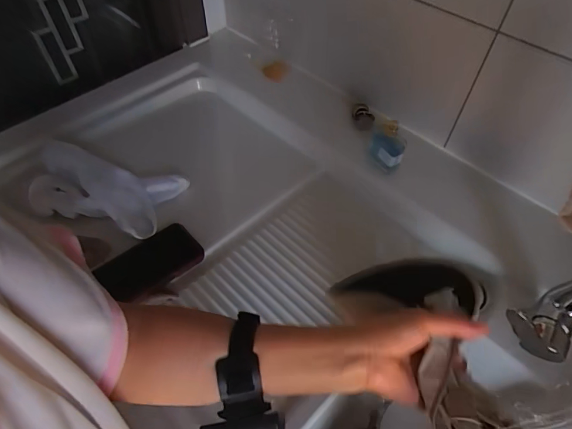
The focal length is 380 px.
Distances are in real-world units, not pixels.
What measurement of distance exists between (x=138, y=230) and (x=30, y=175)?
0.188 m

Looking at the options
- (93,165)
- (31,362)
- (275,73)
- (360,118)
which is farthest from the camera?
(275,73)

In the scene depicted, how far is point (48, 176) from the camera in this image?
0.580 meters

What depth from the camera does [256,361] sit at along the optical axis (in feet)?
1.051

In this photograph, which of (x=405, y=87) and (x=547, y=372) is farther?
(x=405, y=87)

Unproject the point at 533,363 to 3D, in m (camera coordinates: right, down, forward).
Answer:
(0.304, 0.183, 0.468)

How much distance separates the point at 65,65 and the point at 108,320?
24.65 inches

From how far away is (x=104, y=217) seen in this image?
574 millimetres

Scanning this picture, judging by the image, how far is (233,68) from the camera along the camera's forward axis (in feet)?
2.574

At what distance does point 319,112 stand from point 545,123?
0.355m

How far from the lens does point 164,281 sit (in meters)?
0.535

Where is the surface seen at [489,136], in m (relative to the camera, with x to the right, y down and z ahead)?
(0.313, -0.120, 0.586)

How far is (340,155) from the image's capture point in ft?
2.176

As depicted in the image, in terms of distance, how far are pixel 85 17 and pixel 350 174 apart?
555 millimetres

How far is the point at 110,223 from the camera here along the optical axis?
1.888 feet

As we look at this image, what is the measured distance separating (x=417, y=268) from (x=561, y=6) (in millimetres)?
397

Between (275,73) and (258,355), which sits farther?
(275,73)

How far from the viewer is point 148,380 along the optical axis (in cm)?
31.1

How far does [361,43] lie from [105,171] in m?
0.485

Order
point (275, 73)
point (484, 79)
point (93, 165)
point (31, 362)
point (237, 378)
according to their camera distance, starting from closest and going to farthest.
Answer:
point (31, 362) → point (237, 378) → point (484, 79) → point (93, 165) → point (275, 73)

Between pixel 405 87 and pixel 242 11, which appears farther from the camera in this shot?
pixel 242 11

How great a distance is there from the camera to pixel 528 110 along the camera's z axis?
1.719ft

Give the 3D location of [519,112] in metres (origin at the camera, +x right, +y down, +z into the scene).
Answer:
(0.329, -0.143, 0.536)
